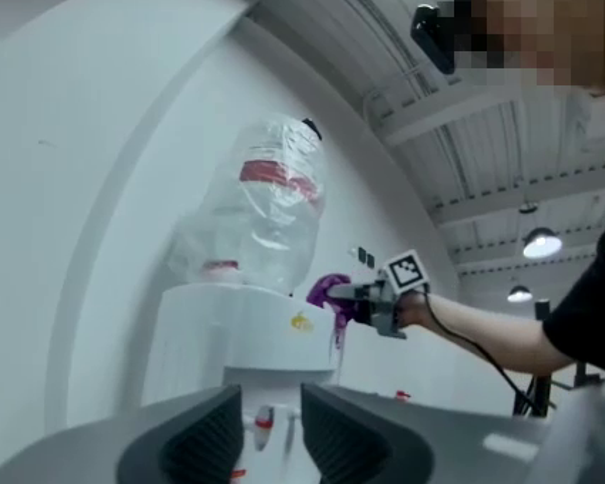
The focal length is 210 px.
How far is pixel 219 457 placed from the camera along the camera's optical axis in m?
0.064

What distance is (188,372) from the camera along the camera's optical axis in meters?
0.202

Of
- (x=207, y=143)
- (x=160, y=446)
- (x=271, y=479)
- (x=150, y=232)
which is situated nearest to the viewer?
(x=160, y=446)

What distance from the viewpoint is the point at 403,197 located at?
2317mm

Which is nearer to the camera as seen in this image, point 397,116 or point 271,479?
point 271,479

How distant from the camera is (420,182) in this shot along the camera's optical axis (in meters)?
2.791

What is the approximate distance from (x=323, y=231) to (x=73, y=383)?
3.823 ft

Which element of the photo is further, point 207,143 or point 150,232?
point 207,143

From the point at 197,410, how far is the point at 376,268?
1544 millimetres

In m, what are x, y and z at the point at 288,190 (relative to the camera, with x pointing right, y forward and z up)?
(-0.025, 0.415, 0.099)

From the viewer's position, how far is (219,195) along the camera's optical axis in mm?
394

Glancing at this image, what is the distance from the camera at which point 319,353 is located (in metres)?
0.324

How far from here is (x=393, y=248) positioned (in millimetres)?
1814

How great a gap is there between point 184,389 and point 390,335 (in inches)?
14.32

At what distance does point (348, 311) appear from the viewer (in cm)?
43.5

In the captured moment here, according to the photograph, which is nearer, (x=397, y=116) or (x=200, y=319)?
(x=200, y=319)

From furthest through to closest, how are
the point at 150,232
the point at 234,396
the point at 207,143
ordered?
the point at 207,143 → the point at 150,232 → the point at 234,396

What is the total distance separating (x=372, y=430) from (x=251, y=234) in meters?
0.329

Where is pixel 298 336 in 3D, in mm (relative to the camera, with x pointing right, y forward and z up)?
(-3, 295, -137)

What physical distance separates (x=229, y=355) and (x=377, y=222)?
5.381 ft

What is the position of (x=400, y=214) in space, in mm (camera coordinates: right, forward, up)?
(963, 2129, 287)

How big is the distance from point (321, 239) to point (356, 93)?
5.499 feet

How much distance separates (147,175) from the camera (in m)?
0.563
